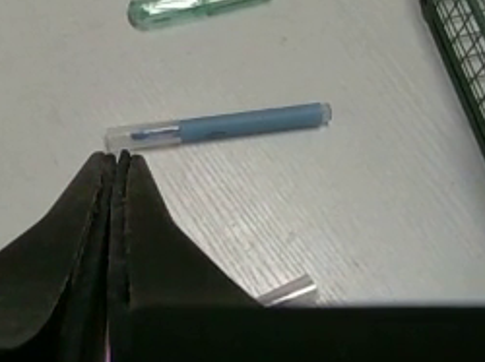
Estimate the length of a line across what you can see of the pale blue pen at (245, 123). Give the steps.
True span ≈ 11.9 cm
Edges: (105, 141), (330, 113)
Span in pixels = √((330 - 105)² + (141 - 113)²) = 227 px
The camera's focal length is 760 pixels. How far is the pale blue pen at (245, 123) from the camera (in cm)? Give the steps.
Distance from the camera = focal length × true span / span in pixels = 760 × 11.9 / 227 = 39.8 cm
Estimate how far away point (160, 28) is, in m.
0.435
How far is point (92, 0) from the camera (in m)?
0.445
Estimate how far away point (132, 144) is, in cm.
40.1
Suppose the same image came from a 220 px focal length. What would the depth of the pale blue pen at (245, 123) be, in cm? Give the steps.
Distance from the camera = focal length × true span / span in pixels = 220 × 11.9 / 227 = 11.5 cm
